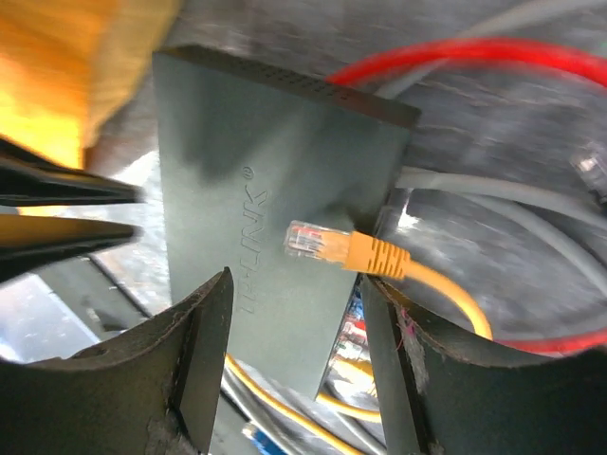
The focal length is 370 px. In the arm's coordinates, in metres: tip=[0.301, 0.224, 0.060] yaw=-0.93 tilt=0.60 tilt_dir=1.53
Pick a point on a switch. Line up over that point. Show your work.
Switch: at (256, 180)
Spot straight below the gripper: (303, 272)
Error right in the picture ≈ -0.017 m
Error up in the picture ≈ 0.039 m
Picture right, in the arm's axes = (cos(yaw), sin(yaw)) = (cos(-0.93), sin(-0.93)) = (0.598, -0.802)
Picture up, in the arm's axes = (-sin(yaw), cos(yaw)) = (0.802, 0.598)
Move = error right × picture right + error up × picture up = -0.017 × (0.598, -0.802) + 0.039 × (0.802, 0.598) = (0.021, 0.037) m
New position = tip + move = (0.301, 0.224) + (0.021, 0.037) = (0.322, 0.261) m
Distance to move = √(0.021² + 0.037²) = 0.043 m
Lined up already (within 0.02 m)? 0.043 ≥ 0.02, so no
